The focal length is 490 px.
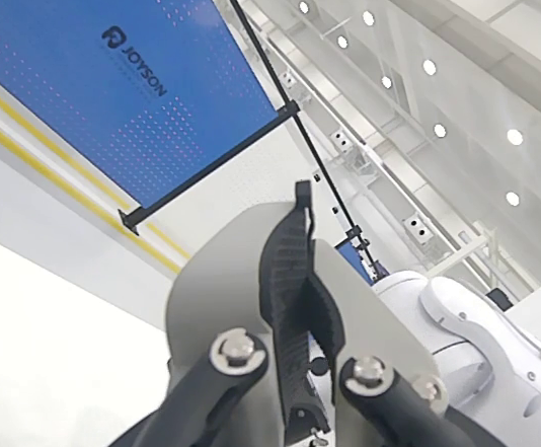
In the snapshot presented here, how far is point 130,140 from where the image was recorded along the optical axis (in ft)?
7.975

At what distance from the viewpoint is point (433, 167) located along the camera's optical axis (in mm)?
5974

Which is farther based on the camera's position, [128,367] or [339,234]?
[339,234]

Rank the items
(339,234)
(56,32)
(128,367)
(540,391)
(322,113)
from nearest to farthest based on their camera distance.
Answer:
(540,391), (128,367), (56,32), (339,234), (322,113)

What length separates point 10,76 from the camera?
6.539 ft

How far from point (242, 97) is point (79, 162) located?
881 mm

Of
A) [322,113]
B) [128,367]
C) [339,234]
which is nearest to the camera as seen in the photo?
[128,367]

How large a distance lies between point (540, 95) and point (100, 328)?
4.636 meters

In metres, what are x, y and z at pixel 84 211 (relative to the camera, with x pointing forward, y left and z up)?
(2.445, 0.915, 0.060)

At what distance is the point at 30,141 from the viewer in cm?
220.5

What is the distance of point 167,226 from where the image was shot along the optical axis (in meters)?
3.102

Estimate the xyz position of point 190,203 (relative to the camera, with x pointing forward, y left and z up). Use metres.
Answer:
(3.003, 0.479, 0.124)

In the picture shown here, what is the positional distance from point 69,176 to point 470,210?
4.733 metres

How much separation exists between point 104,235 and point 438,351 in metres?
2.357

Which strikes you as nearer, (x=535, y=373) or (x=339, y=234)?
(x=535, y=373)

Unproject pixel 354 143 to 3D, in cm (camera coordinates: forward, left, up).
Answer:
(602.0, -104.8, 99.7)

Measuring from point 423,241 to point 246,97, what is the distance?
3.913 meters

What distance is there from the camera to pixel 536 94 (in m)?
4.197

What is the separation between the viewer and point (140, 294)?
2.445m

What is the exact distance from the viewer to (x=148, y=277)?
2.686m

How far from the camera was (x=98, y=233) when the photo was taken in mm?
2440

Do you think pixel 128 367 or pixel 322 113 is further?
pixel 322 113

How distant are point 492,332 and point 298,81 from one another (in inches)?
243.08
